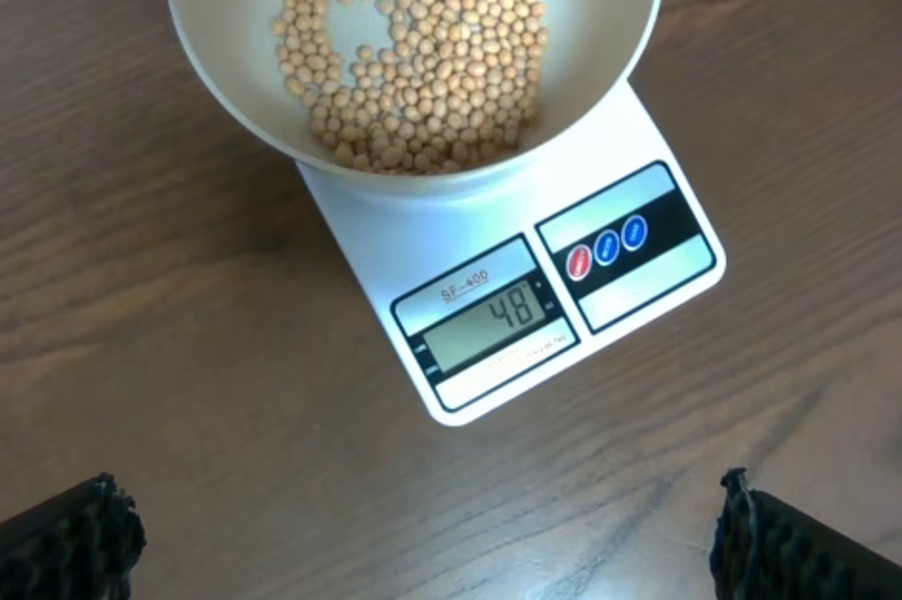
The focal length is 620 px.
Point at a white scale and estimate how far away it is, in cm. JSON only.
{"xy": [513, 276], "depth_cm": 27.3}
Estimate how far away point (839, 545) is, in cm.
7.5
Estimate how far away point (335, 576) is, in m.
0.272
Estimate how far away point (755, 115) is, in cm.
30.4
